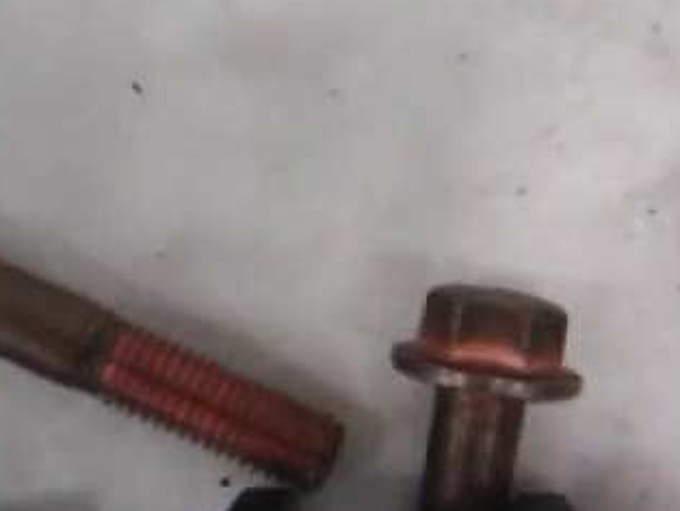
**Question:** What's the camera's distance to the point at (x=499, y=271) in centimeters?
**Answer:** Depth: 12.2 centimeters.

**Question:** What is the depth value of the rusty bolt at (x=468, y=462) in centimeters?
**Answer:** I'd estimate 10.9 centimeters.

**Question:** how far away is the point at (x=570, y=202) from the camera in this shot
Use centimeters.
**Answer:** 12.2 centimeters from the camera.

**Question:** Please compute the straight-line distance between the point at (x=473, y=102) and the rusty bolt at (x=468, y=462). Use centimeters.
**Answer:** The distance is about 4.1 centimeters.

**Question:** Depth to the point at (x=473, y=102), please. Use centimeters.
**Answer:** Its depth is about 12.2 centimeters.

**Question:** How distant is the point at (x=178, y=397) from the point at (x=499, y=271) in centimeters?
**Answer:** Straight line: 3.9 centimeters.

